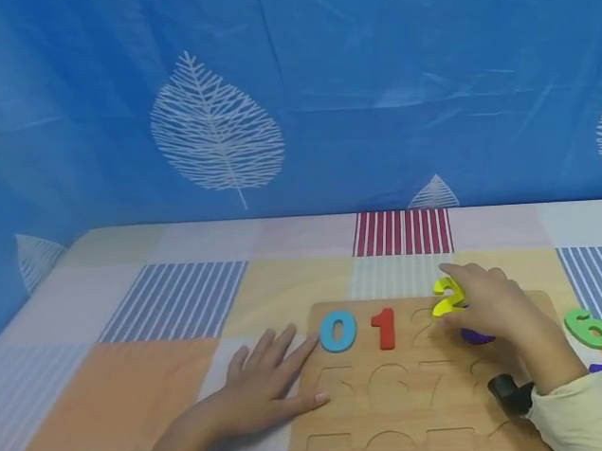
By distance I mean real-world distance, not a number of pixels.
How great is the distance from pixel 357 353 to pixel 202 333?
191 mm

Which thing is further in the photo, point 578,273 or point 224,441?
point 578,273

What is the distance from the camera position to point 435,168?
665 millimetres

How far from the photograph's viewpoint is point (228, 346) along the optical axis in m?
0.55

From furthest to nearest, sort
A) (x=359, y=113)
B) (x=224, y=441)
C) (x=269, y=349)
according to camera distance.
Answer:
(x=359, y=113) → (x=269, y=349) → (x=224, y=441)

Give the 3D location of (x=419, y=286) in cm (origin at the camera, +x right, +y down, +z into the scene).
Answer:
(15.3, 9.0, 56.8)

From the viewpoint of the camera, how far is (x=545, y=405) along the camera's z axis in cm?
31.8

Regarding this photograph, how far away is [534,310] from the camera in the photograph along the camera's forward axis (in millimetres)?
365

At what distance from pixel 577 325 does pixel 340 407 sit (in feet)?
0.95

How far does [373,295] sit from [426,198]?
0.724 feet

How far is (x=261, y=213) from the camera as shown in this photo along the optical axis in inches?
28.82

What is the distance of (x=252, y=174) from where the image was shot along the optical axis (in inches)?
26.91

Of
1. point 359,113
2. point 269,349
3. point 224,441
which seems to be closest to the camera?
point 224,441

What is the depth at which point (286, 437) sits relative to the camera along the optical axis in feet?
1.46

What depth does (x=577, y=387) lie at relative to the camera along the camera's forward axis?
11.97 inches

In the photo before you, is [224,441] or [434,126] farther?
[434,126]

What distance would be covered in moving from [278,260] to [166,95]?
0.27 metres

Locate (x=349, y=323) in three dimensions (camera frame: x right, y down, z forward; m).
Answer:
(0.058, 0.129, 0.531)

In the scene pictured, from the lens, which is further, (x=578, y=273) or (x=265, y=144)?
(x=265, y=144)

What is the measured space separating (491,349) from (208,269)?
39.6cm

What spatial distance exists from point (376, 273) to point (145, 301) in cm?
29.3

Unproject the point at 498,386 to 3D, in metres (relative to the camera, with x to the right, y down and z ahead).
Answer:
(0.181, 0.169, 0.385)

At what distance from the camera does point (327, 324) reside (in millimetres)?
535
